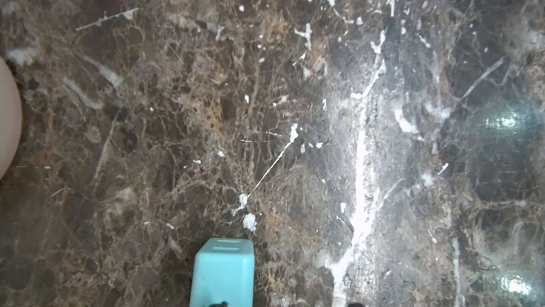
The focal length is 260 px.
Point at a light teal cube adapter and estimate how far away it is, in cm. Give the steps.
Location: (222, 282)
Edges: (190, 301), (252, 306)
Size in the image = sqrt((252 - 190)^2 + (306 - 301)^2) = 62 px
True size: about 2.6 cm
Depth = focal length * true size / size in the image = 260 * 2.6 / 62 = 10.9 cm
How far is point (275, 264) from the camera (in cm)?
15.0
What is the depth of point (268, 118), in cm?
15.4
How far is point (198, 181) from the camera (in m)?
0.146
